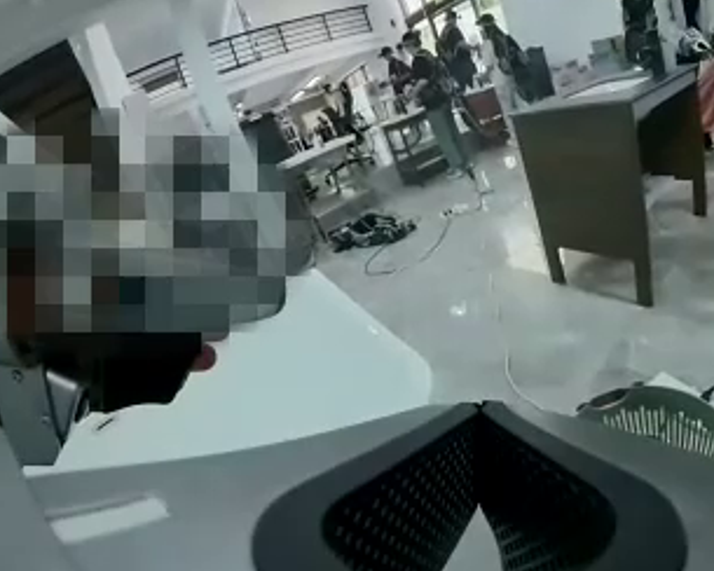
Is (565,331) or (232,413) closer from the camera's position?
(232,413)

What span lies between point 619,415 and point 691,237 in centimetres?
112.0

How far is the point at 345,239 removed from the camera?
2834 millimetres

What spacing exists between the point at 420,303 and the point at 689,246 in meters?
1.260

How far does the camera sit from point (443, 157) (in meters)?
3.626

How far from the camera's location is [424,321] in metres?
1.563

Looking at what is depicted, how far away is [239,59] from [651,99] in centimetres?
833.3

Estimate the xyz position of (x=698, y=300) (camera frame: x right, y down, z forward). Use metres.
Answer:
(1.109, 0.095, 0.823)

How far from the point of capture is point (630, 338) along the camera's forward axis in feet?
2.965

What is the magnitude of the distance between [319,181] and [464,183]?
1.683m

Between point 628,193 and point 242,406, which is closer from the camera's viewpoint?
point 242,406

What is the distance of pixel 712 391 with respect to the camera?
593 millimetres

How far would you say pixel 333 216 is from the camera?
10.375ft

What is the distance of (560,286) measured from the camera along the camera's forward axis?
1.285 m

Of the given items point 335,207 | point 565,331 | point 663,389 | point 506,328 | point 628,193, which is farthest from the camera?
point 335,207

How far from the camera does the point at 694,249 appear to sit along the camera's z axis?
0.992m

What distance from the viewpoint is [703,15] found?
3.587 ft

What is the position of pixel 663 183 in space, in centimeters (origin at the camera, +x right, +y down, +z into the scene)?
(135.0, -44.1, 114.4)

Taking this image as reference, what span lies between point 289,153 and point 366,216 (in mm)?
1151

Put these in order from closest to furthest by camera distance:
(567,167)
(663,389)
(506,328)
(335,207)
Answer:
(663,389) < (567,167) < (506,328) < (335,207)

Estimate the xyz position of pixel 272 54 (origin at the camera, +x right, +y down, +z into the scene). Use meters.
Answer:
(-2.140, -4.873, 7.133)

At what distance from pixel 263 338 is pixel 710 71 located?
7.315ft

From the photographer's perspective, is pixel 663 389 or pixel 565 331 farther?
pixel 565 331
